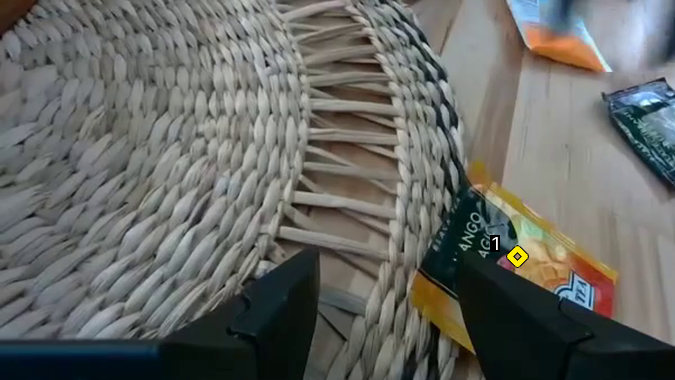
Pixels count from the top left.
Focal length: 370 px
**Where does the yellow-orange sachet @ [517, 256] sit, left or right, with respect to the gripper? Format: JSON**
{"value": "right"}

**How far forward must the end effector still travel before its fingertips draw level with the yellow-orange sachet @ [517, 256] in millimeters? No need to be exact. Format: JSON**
{"value_mm": 20}

